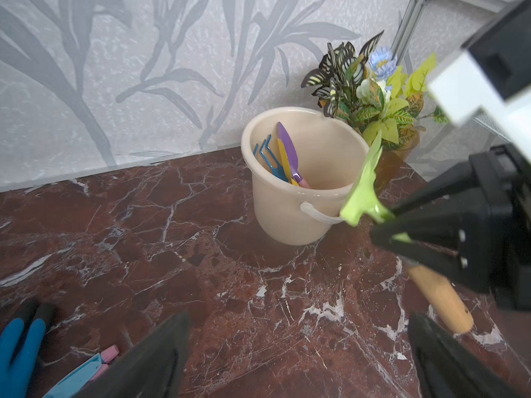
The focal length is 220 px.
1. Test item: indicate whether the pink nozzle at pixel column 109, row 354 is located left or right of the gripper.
Left, no doubt.
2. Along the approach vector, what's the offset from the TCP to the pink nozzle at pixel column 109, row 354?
112 millimetres more.
